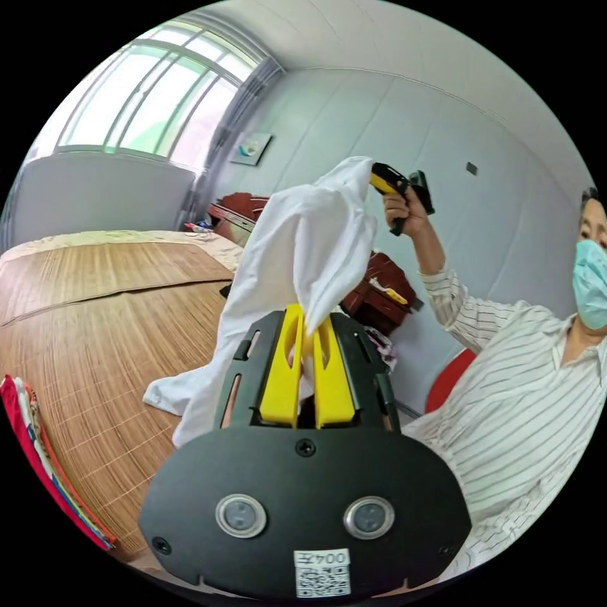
**Question:** Guess how far the surface at x=205, y=166 is from the lens. Give it in centimetres. Return JSON.
**Answer:** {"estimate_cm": 187.9}

**Question:** Is the surface at x=239, y=444 in excess of 9.1 cm from the lens? Return JSON.
**Answer:** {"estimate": false}

**Question:** How far off is the surface at x=245, y=447 from whoever took this picture, in centimetres? Return JSON.
**Answer:** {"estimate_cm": 4.4}

**Question:** Please tell me the depth of the surface at x=177, y=342 as seen from the camera. Give it in centimetres. Return JSON.
**Answer:** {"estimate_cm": 58.9}

**Question:** What's the difference between how far the surface at x=238, y=184 is and how far the surface at x=151, y=340 is from the camera, in centimetres? Return JSON.
**Answer:** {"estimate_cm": 156.2}

**Question:** Range to the surface at x=195, y=239, in centimetres? Return JSON.
**Answer:** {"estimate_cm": 163.8}

